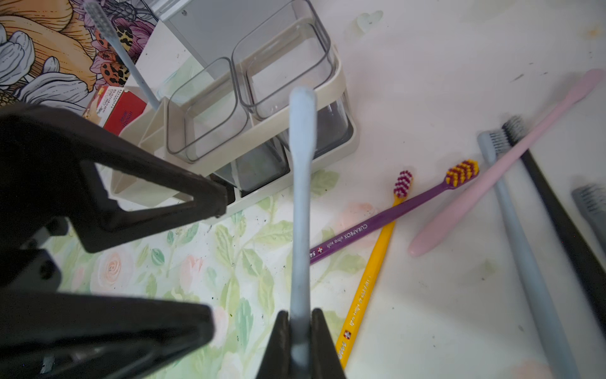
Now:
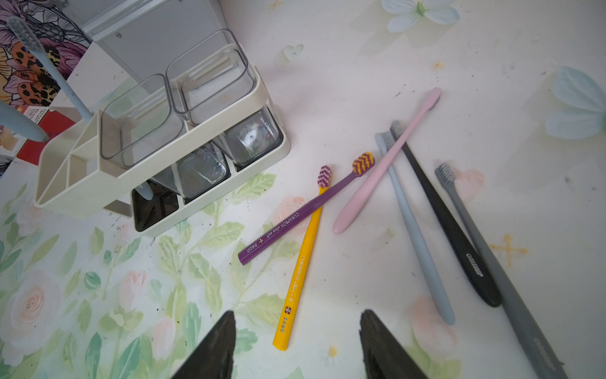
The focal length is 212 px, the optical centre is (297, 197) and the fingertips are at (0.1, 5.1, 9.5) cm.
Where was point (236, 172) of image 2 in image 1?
[296, 168]
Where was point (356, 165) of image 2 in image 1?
[452, 175]
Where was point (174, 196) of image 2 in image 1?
[231, 188]
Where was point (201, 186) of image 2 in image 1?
[258, 179]
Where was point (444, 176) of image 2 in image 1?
[592, 202]
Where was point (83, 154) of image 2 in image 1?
[152, 145]
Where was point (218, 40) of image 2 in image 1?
[290, 14]
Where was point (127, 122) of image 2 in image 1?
[191, 109]
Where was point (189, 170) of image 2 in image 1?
[246, 160]
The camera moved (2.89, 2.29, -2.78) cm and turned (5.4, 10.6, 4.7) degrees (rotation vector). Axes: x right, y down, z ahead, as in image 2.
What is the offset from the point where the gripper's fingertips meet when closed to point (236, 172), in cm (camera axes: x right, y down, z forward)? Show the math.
Match in image 1: (296, 168)
Lens distortion: small
Corrected for the turn = (296, 168) rotated by (-5.4, -10.6, -4.7) degrees = (255, 190)
Disparity in x = 255 - 236 = 19 px
Pixels from centre = 255 - 297 = -42 px
Depth = (focal length * move right - pixels from centre * move ahead) / disparity = (212 * 2.89 - (-42) * (-2.78)) / 19 = (612.68 - 116.76) / 19 = 495.92 / 19 = 26.1 cm
Right of the camera ~ -7.5 cm
Down from the camera ~ -2.8 cm
From the fingertips = (right, down, depth) - fingertips = (-7.5, -2.8, 26.1) - (0.1, 5.1, 9.5) = (-7.6, -7.9, 16.6) cm
Between the fingers? no
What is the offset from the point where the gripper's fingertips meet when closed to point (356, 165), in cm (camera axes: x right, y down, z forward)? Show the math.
Match in image 1: (452, 175)
Lens distortion: small
Corrected for the turn = (452, 175) rotated by (-5.4, -10.6, -4.7) degrees = (396, 187)
Disparity in x = 396 - 356 = 40 px
Pixels from centre = 396 - 297 = 99 px
Depth = (focal length * move right - pixels from centre * move ahead) / disparity = (212 * 2.89 - 99 * (-2.78)) / 40 = (612.68 - (-275.22)) / 40 = 887.9 / 40 = 22.2 cm
Right of the camera ~ 6.2 cm
Down from the camera ~ -3.1 cm
From the fingertips = (right, down, depth) - fingertips = (6.2, -3.1, 22.2) - (0.1, 5.1, 9.5) = (6.1, -8.2, 12.7) cm
Between the fingers? no
